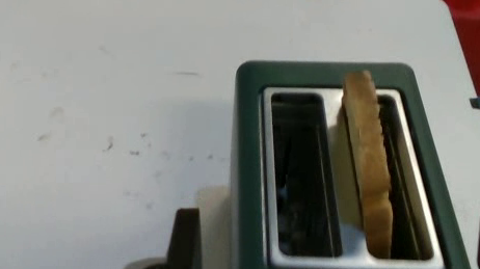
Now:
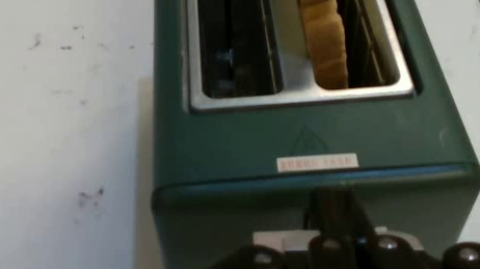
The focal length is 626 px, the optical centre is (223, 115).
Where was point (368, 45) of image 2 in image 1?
[407, 216]
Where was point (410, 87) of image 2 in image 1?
[442, 266]
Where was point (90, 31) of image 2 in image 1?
[157, 140]
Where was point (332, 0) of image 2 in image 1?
[386, 192]
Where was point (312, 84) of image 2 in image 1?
[364, 253]
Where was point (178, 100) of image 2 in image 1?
[259, 254]
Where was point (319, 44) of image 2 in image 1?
[372, 221]
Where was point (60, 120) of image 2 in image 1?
[129, 221]
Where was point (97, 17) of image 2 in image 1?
[162, 126]
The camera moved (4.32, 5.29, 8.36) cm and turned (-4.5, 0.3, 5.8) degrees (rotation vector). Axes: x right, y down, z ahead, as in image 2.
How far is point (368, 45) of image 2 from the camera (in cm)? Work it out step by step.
Match in image 1: (407, 216)
Lens distortion: small
With the camera's turn undone = (407, 216) rotated by (4.5, -0.3, -5.8) degrees = (409, 147)
Disparity in y = 147 - 45 = 102 px
Pixels from centre = 147 - 115 = 32 px
Depth = (focal length * move down - pixels from centre * move ahead) / disparity = (626 * 5.29 - 32 * 8.36) / 102 = (3311.54 - 267.52) / 102 = 3044.02 / 102 = 29.8 cm
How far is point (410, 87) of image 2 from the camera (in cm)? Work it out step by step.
Match in image 1: (442, 266)
Lens distortion: small
With the camera's turn undone = (442, 266) rotated by (4.5, -0.3, -5.8) degrees = (447, 192)
Disparity in y = 192 - 87 = 105 px
Pixels from centre = 192 - 115 = 77 px
Depth = (focal length * move down - pixels from centre * move ahead) / disparity = (626 * 5.29 - 77 * 8.36) / 105 = (3311.54 - 643.72) / 105 = 2667.82 / 105 = 25.4 cm
